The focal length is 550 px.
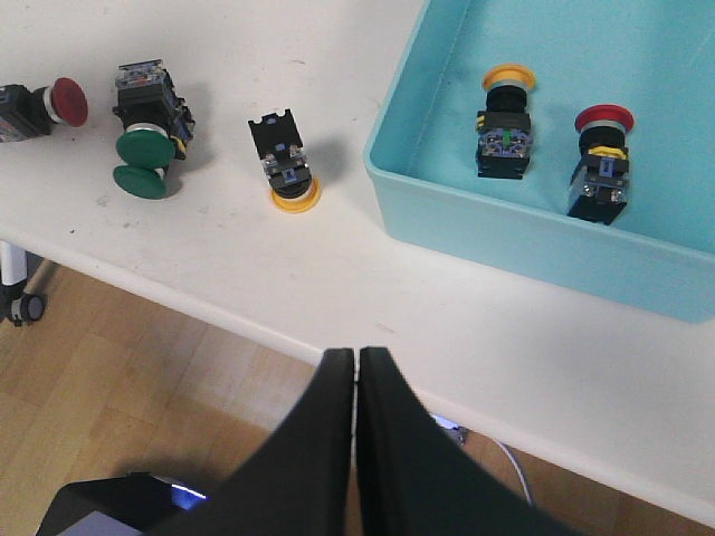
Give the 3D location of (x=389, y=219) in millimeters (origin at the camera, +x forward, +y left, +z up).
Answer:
(366, -24, 24)

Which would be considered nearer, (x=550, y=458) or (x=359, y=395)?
(x=359, y=395)

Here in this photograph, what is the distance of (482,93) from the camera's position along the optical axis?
44.1cm

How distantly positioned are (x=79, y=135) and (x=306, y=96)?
18.7 centimetres

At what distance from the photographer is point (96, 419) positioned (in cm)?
108.3

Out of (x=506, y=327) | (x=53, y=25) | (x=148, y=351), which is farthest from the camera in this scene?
(x=148, y=351)

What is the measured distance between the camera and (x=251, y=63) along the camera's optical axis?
1.557 ft

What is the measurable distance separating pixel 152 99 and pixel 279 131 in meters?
0.105

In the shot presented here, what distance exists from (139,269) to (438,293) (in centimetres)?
21.5

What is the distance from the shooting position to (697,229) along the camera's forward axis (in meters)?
0.387

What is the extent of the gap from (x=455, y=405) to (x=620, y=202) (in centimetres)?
17.1

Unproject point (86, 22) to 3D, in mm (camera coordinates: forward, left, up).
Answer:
(504, 243, 211)

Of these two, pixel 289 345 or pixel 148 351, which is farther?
pixel 148 351

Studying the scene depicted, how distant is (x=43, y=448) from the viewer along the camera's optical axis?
3.508 feet

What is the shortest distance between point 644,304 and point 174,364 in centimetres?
95.1

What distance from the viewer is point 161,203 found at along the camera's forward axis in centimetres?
42.1

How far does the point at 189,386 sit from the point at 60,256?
73.7cm

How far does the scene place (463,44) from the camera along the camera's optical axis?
0.461 metres

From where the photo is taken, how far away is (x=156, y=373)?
43.65 inches

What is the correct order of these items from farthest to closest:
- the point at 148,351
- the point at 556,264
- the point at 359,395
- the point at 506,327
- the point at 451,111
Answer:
the point at 148,351, the point at 451,111, the point at 506,327, the point at 556,264, the point at 359,395

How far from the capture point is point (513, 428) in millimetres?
347

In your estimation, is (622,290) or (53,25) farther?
(53,25)

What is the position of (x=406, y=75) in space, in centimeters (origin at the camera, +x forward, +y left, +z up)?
(34.1, -3.2, 11.1)
